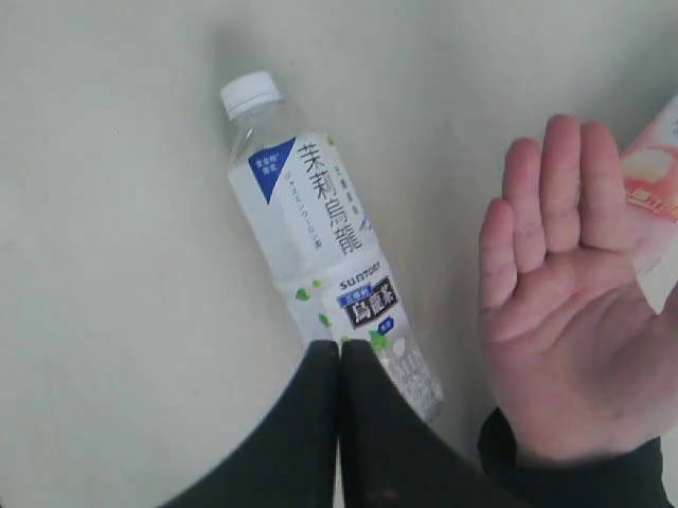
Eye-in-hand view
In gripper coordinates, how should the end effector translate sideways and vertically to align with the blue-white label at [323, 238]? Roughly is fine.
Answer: Left: 1 centimetre, down: 2 centimetres.
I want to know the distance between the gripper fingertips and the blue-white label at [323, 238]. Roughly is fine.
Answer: Approximately 15 centimetres.
